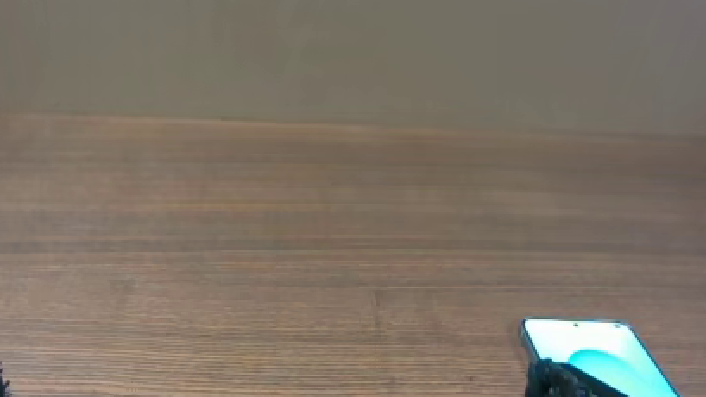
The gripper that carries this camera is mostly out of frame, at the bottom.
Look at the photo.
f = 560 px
Query: What lateral offset do the fingertips have to make up to be aligned with the phone? No need to be exact.
Result: 19cm to the right
Query: how far in front of the tool tip is the phone, along the approach
No need to be exact.
Result: 19cm
